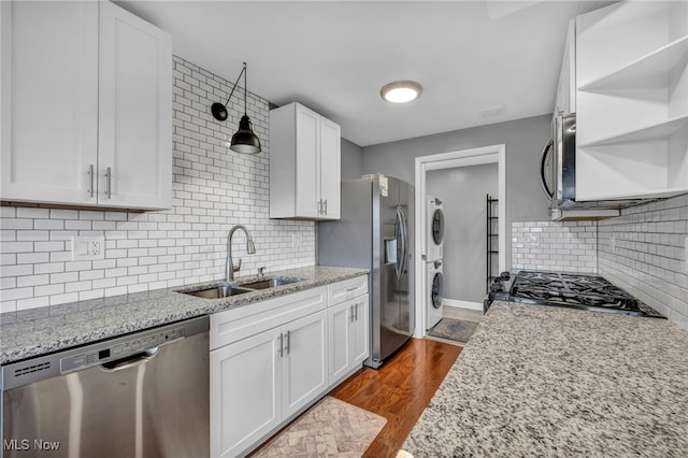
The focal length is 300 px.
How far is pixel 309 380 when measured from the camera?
206 centimetres

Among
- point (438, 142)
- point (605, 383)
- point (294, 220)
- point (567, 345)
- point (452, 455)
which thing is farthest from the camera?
point (438, 142)

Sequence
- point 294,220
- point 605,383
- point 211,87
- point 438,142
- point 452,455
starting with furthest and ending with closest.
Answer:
point 438,142, point 294,220, point 211,87, point 605,383, point 452,455

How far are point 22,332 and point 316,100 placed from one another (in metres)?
2.34

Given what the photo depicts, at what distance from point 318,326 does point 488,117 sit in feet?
8.34

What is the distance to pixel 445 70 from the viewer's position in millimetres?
2125

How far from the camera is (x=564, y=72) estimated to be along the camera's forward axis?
5.49ft

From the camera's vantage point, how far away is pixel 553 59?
195 cm

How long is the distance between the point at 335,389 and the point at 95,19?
2.71 m

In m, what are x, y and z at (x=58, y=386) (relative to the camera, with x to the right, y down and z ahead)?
(-0.97, 0.53, 1.00)

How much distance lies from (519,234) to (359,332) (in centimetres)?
183

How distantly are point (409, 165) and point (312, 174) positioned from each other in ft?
5.01

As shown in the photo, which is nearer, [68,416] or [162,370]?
[68,416]

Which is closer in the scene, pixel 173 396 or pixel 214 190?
pixel 173 396

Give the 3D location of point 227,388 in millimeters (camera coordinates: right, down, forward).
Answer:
(-604, 826, 1538)

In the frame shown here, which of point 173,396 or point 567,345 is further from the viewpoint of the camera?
point 173,396

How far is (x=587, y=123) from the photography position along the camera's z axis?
1.29 metres

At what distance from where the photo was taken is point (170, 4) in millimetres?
1522

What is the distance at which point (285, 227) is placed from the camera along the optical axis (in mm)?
2803

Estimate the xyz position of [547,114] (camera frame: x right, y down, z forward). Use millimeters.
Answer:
(1940, -1090, 2830)

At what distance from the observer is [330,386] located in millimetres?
2309

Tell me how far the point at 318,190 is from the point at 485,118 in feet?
6.00

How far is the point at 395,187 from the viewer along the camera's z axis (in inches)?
118
